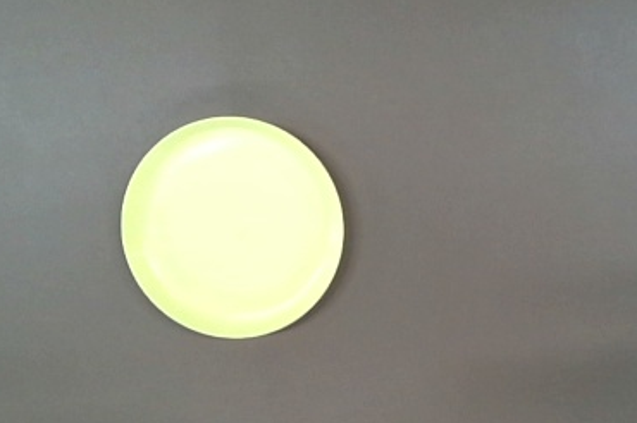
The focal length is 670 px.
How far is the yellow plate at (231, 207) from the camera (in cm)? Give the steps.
Real span ≈ 18.6 cm
Edge pixels: (121, 227), (343, 227)
Apparent span = 343 − 121 = 222 px
Distance = focal length × real span ÷ apparent span = 670 × 18.6 ÷ 222 = 56.1 cm
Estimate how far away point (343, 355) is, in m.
0.585
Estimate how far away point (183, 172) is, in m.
0.557
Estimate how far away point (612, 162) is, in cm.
56.0
